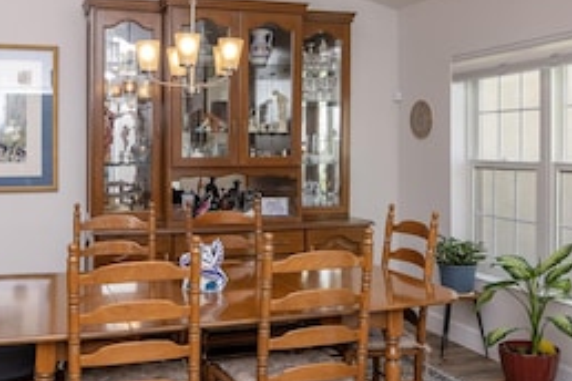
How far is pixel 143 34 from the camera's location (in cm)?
450

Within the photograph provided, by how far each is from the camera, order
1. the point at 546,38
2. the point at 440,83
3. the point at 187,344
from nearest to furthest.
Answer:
the point at 187,344
the point at 546,38
the point at 440,83

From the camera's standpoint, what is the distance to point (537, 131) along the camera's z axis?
4.42m

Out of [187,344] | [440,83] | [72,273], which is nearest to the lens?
[72,273]

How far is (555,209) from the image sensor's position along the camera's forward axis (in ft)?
14.1

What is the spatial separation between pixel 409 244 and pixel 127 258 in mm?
2648

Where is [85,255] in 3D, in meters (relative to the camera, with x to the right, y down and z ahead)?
(-1.00, 0.33, 3.37)

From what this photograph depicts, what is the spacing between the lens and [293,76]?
4.80m

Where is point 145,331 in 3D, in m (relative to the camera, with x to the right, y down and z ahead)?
(-0.47, 0.46, 2.26)

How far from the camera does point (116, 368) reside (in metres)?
2.62

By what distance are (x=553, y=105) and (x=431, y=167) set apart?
1071 millimetres

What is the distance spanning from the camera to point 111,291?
2.89m

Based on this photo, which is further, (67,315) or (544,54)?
(544,54)

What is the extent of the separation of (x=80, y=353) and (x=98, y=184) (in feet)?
7.50

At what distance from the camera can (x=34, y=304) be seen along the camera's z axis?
8.41 feet

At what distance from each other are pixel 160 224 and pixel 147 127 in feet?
2.17

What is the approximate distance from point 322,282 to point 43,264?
7.99 ft

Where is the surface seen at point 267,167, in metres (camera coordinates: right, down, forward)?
(-0.14, -0.16, 4.72)

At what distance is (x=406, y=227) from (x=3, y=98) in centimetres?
282

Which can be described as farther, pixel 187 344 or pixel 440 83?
pixel 440 83

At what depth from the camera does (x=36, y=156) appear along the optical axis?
4.62 meters

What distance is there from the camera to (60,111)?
467cm

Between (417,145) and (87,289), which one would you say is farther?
(417,145)
